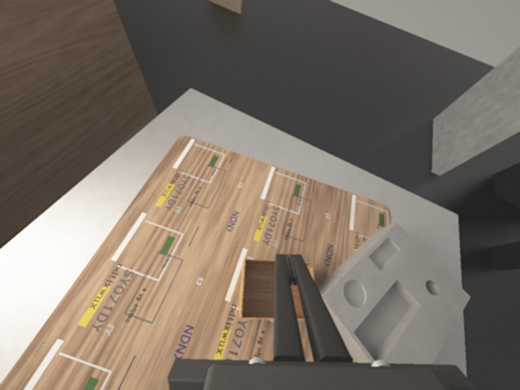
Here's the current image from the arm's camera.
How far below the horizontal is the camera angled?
62°
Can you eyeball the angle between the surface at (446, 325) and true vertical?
90°
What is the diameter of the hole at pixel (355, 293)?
3 centimetres
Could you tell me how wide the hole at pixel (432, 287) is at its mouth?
2 centimetres
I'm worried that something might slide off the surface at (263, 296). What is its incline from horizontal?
0°
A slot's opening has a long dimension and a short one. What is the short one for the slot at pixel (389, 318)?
4 centimetres
